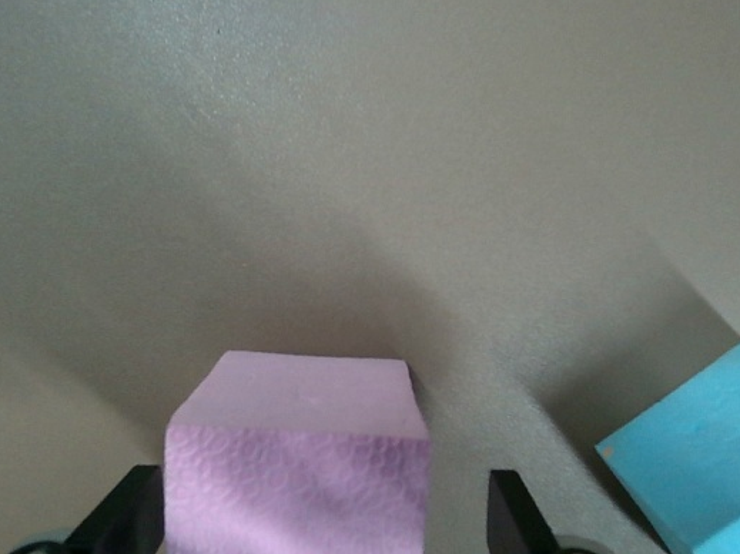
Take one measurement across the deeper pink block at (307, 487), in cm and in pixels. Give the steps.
Physical size ≈ 5.7 cm
Edges: (166, 487), (427, 487)
Size in the image = 427 − 166 = 261 px
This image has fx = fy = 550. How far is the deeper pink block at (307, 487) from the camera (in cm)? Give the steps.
Depth = focal length × physical size / size in the image = 550 × 5.7 / 261 = 12.0 cm
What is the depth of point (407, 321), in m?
0.183
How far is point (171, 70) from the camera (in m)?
0.171
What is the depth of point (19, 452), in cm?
18.8
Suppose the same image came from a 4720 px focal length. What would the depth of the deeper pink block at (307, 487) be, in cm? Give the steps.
Depth = focal length × physical size / size in the image = 4720 × 5.7 / 261 = 103.1 cm
